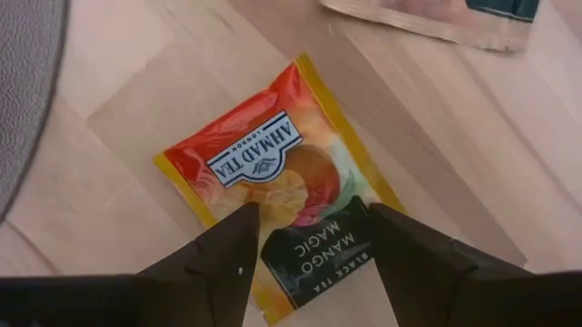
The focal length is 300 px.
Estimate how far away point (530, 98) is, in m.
0.11
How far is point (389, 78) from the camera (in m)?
0.10
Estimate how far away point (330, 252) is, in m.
0.11
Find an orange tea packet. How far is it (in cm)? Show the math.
Position in the image: (274, 173)
Edges: (232, 111), (345, 275)
Apparent size = √((345 − 232)² + (275 − 111)²) = 199 px
Actual size ≈ 7.3 cm
Depth = focal length × actual size ÷ apparent size = 300 × 7.3 ÷ 199 = 11.0 cm
